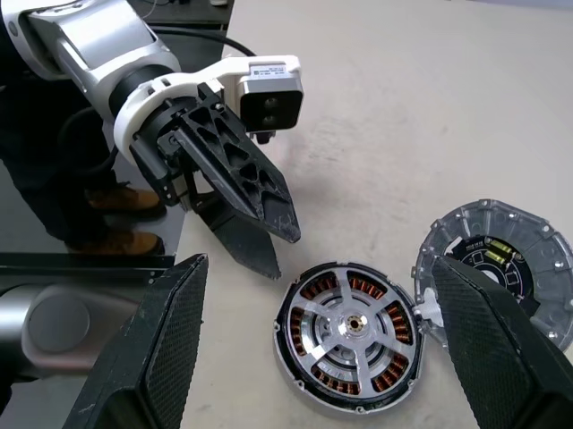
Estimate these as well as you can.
Estimate the true distance between the spoked rotor near column 351, row 332 and point column 535, row 281. Round it.
=> about 0.09 m
what is distance between point column 385, row 187 and point column 303, row 311
Round it.
=> about 0.15 m
In this picture, how far from the camera is the spoked rotor near column 351, row 332? Round it.
=> about 0.20 m
Point column 535, row 281: less than 0.4 m from camera? Write 1 for yes and 0 for no.
=> 1
Measure the straight-line distance from point column 335, row 264 to point column 278, row 352. Round it.
=> about 0.07 m
